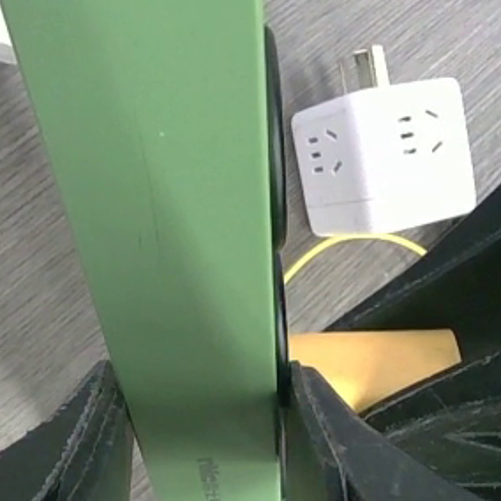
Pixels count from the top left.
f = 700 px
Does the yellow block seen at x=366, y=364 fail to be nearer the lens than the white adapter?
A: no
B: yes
A
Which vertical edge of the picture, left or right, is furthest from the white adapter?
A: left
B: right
A
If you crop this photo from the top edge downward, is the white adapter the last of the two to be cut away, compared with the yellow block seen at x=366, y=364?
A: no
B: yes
A
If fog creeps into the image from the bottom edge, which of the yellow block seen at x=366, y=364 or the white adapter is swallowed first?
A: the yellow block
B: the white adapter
A
